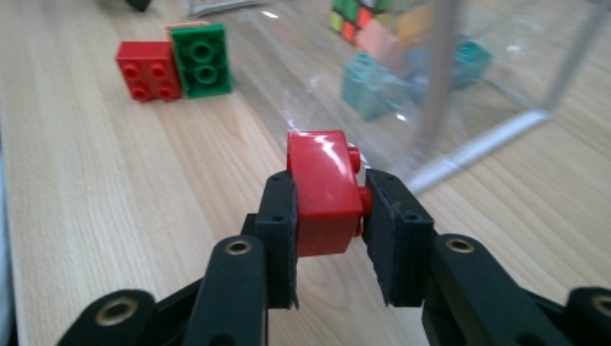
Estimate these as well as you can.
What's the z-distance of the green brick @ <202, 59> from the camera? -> 197 millimeters
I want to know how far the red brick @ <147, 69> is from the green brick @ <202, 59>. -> 34 millimeters
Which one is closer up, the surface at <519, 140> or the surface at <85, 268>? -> the surface at <85, 268>
